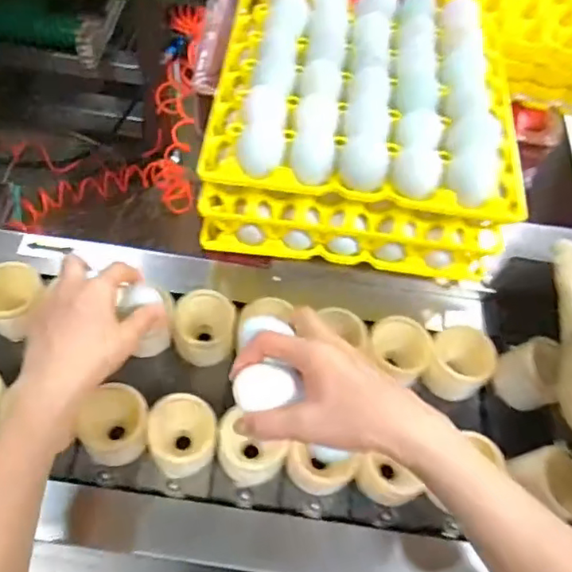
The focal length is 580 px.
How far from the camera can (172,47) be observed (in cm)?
159.9

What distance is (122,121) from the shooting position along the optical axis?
5.955ft

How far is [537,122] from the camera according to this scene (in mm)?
803

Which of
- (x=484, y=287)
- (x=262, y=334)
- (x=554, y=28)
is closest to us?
(x=262, y=334)

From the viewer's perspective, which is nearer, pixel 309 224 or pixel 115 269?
pixel 115 269

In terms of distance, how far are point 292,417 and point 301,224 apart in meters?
0.23

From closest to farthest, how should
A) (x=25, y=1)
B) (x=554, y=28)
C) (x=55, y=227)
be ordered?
(x=554, y=28)
(x=25, y=1)
(x=55, y=227)

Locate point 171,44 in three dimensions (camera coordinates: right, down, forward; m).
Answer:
(-0.315, -0.661, 1.601)

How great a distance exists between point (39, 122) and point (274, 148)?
152.5 centimetres

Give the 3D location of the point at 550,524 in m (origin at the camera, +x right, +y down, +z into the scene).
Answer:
(0.164, 0.148, 0.369)

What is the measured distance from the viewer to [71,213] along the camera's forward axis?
188.8 centimetres

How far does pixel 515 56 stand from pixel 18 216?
5.070ft

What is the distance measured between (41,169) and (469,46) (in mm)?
1568

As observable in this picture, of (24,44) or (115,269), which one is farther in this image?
(24,44)

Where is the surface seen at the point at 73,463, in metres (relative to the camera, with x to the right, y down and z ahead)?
(-0.192, 0.160, 0.513)

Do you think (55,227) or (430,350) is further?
(55,227)

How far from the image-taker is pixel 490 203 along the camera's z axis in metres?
0.53

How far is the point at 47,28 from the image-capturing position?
168.3 cm

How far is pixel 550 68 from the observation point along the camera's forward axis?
753 mm

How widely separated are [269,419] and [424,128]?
0.32 m

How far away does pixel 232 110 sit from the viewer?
23.12 inches

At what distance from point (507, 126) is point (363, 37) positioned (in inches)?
6.82

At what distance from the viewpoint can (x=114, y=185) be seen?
1.91 m
